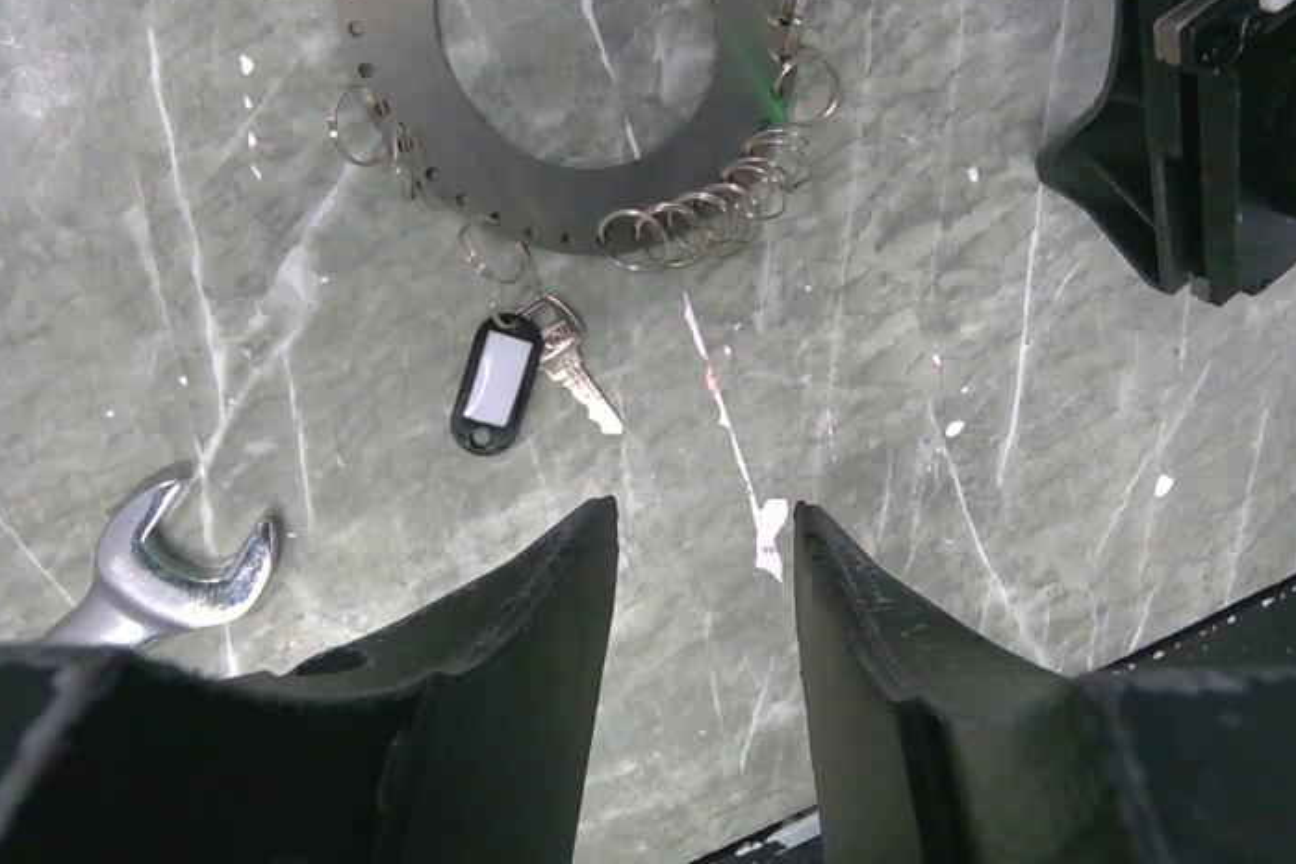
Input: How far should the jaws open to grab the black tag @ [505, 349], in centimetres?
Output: 2.1 cm
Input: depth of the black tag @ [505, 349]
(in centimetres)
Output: 26.0 cm
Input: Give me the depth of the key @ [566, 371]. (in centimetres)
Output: 27.0 cm
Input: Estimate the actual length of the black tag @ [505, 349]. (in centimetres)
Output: 4.8 cm
